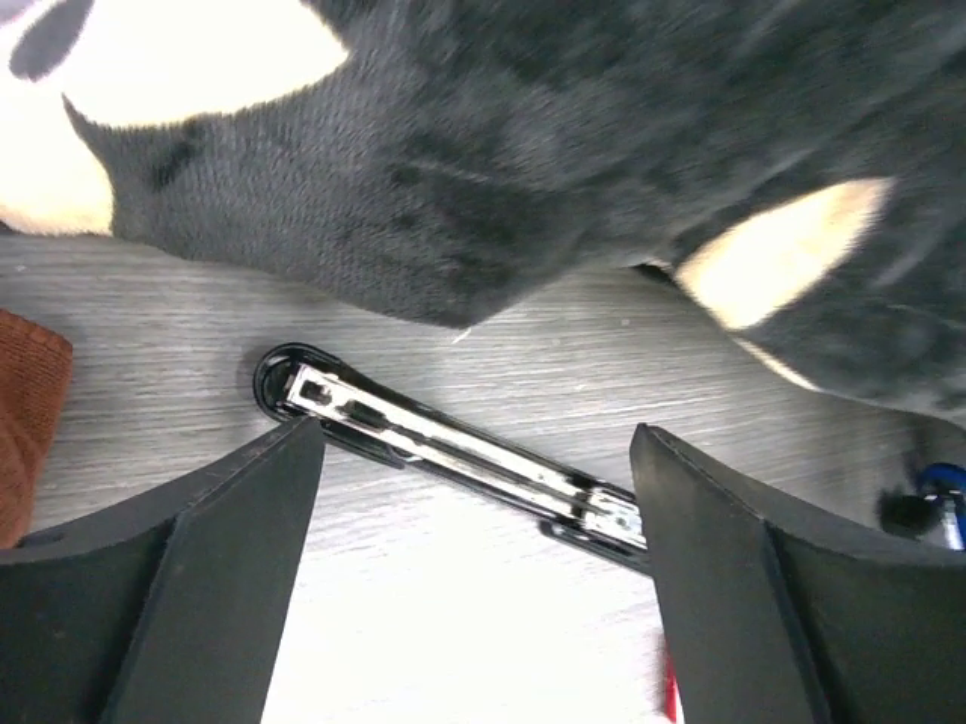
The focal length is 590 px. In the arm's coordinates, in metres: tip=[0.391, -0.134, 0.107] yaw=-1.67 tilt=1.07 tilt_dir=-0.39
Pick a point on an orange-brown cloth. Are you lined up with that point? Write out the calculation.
Orange-brown cloth: at (35, 353)
Spot straight below the gripper: (390, 431)
Offset right in the picture ≈ -0.105 m
Offset up in the picture ≈ 0.021 m
Picture right, in the arm's axes = (cos(yaw), sin(yaw)) = (cos(-1.67), sin(-1.67)) = (-0.099, -0.995)
Picture up, in the arm's axes = (-sin(yaw), cos(yaw)) = (0.995, -0.099)
Move = offset right * picture right + offset up * picture up = -0.105 * (-0.099, -0.995) + 0.021 * (0.995, -0.099) = (0.031, 0.102) m
Goal = tip + move = (0.391, -0.134) + (0.031, 0.102) = (0.422, -0.032) m
Distance to move = sqrt(0.031^2 + 0.102^2) = 0.107 m
Lined up (within 0.02 m)? 0.107 >= 0.02, so no
